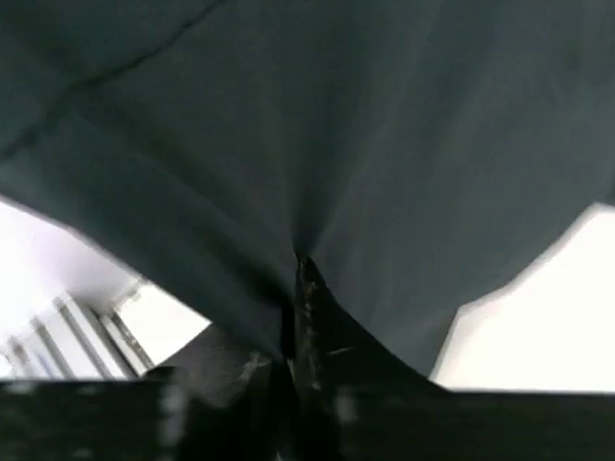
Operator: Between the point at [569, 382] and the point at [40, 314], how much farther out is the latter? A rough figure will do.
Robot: about 135 mm
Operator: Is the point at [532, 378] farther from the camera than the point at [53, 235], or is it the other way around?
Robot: the point at [53, 235]
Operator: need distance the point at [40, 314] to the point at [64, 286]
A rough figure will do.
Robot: about 38 mm
